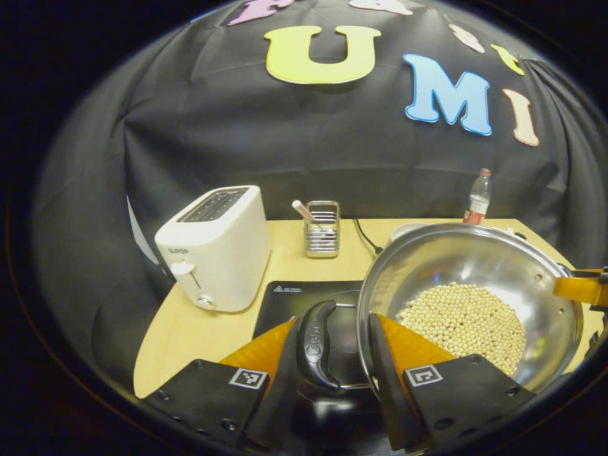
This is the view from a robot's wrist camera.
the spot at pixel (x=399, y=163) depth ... 20 inches
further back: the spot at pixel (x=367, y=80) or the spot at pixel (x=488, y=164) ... the spot at pixel (x=488, y=164)
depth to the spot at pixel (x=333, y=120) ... 18 inches
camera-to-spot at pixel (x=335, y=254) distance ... 17 inches
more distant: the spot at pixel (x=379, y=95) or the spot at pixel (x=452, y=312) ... the spot at pixel (x=379, y=95)
